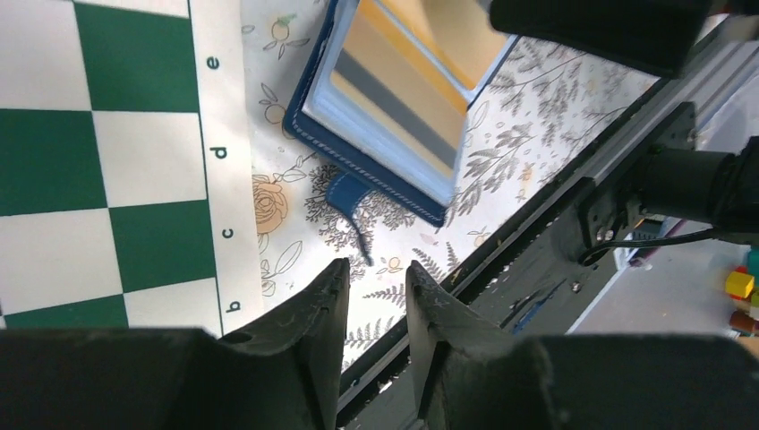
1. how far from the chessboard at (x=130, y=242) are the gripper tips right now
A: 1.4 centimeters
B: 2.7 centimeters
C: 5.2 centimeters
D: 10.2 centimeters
D
